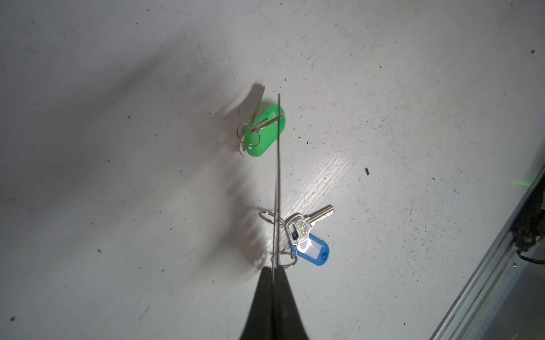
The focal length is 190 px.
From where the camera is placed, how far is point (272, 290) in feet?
0.249

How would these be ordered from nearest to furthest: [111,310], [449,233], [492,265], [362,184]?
[111,310] < [362,184] < [449,233] < [492,265]

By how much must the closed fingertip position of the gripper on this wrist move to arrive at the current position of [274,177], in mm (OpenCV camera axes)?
(4, -41, 73)

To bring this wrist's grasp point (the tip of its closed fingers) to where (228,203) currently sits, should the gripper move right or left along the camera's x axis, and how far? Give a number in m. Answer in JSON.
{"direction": "left", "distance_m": 0.034}

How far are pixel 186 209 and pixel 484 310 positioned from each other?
525 millimetres

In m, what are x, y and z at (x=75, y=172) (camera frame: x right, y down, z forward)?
(-0.123, 0.004, 0.120)

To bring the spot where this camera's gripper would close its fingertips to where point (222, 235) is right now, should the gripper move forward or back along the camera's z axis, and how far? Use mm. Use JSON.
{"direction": "forward", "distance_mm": 64}

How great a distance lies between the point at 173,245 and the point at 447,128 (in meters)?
0.324

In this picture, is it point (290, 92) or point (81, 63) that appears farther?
point (290, 92)

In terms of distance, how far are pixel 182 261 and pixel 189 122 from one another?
10.1 cm

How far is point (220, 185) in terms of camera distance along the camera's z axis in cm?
15.2

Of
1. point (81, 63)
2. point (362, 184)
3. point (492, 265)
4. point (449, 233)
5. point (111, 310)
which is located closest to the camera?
point (81, 63)

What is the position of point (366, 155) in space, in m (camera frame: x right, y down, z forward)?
(0.100, -0.010, 0.200)

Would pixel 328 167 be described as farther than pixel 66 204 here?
Yes

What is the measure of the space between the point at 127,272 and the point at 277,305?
12.9cm

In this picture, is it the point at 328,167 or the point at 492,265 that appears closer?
the point at 328,167

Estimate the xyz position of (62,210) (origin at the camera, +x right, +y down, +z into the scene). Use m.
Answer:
(-0.131, 0.026, 0.120)

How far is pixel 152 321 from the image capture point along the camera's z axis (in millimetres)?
149

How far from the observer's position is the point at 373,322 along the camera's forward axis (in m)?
0.243

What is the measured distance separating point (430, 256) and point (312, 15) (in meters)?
0.317

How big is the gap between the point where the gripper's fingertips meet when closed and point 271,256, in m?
0.088

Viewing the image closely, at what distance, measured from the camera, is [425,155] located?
23.2cm

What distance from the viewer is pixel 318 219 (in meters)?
0.190

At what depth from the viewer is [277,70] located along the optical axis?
0.507 feet

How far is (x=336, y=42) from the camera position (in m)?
0.169

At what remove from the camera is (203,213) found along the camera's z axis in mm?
151
